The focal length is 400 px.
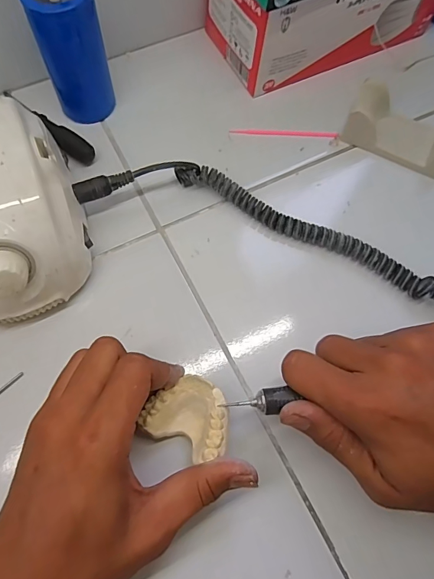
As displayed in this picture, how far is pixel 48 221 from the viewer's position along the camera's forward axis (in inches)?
9.92

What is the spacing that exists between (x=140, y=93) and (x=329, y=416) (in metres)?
0.346

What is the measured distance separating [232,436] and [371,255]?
6.64 inches

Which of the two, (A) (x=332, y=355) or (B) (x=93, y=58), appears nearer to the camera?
(A) (x=332, y=355)

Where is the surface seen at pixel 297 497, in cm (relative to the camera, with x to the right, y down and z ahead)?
(5.1, 13.3, 25.9)

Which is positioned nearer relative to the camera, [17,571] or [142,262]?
[17,571]

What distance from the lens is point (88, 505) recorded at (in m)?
0.190

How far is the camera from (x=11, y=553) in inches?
7.62

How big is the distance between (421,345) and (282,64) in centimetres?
26.5

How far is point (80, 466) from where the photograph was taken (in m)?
0.190

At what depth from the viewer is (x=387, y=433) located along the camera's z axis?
0.210m

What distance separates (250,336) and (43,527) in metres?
0.173

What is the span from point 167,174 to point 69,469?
0.786 ft

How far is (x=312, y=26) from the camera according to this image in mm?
334

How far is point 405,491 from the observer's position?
210mm

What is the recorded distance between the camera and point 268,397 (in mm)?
245

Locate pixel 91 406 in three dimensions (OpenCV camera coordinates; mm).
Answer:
(-67, 62, 208)

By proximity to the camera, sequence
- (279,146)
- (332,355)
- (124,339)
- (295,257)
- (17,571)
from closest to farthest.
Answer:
(17,571) → (332,355) → (124,339) → (295,257) → (279,146)

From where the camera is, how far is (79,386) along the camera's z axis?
0.221 metres

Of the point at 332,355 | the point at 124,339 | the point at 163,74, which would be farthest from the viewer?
the point at 163,74

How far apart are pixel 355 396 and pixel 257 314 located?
0.348 ft

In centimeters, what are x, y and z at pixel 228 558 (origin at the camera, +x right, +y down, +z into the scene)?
(0.7, 16.2, 24.2)
